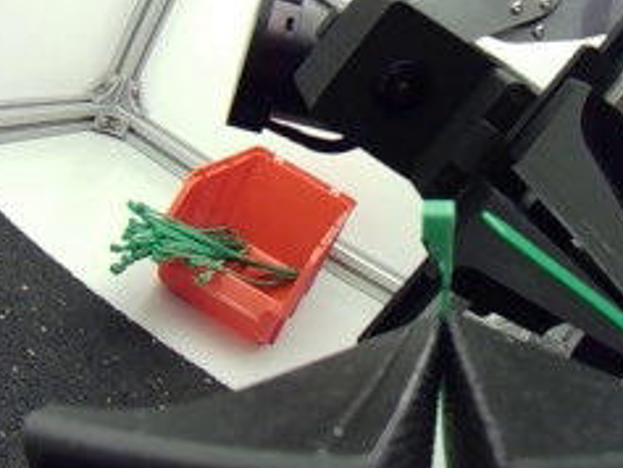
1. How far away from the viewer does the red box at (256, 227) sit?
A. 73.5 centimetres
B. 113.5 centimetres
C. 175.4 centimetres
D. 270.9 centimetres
A.
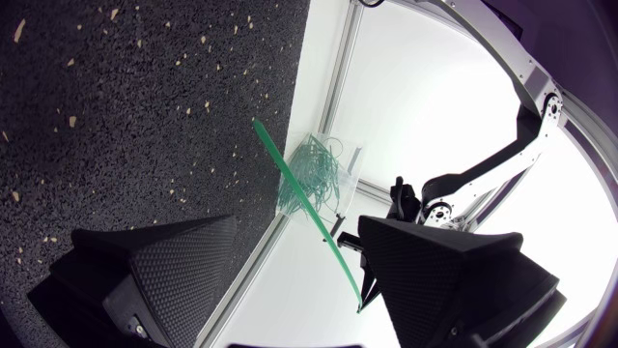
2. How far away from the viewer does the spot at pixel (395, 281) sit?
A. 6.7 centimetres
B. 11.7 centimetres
A.
